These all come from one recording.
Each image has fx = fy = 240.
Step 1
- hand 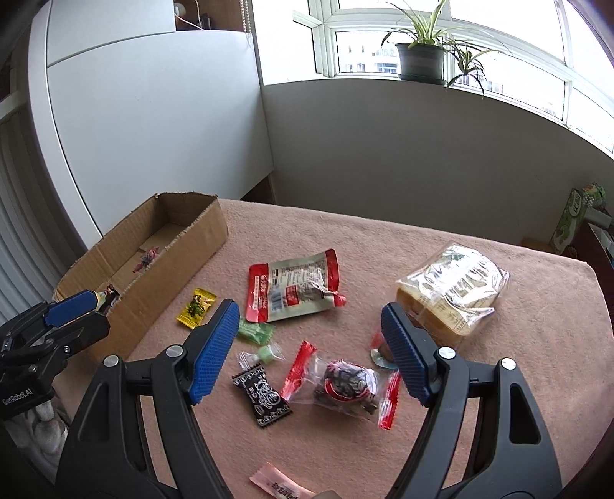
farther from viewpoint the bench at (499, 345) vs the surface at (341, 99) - The surface at (341, 99)
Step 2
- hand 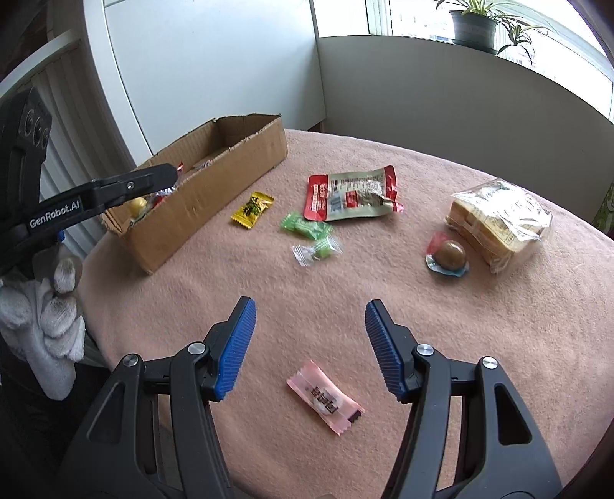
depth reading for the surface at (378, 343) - 0.087 m
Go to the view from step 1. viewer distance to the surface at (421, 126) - 0.552 m
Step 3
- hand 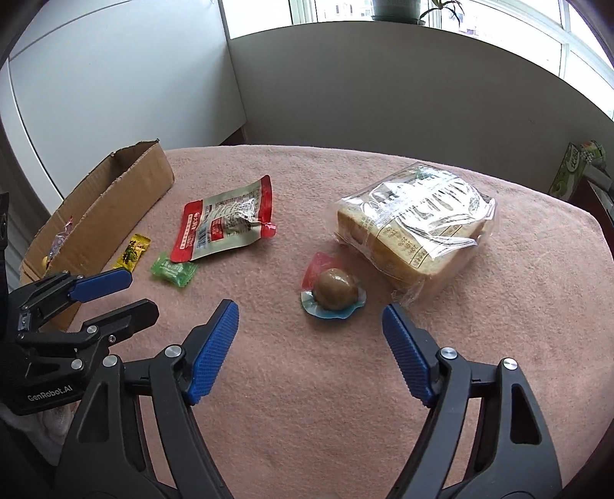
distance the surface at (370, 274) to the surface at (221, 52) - 0.756 m
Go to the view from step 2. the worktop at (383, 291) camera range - 0.170 m
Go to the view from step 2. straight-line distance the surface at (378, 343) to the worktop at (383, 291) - 0.087 m
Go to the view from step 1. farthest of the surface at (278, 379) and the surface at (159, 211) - The surface at (159, 211)
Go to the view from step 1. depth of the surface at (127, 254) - 0.305 m
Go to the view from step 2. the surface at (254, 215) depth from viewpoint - 0.242 m
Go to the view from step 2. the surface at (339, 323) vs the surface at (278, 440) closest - The surface at (278, 440)
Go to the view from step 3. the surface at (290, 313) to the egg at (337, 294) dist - 0.033 m
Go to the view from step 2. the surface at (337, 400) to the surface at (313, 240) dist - 0.138 m
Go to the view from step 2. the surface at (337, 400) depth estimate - 0.118 m
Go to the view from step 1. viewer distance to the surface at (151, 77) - 0.309 m
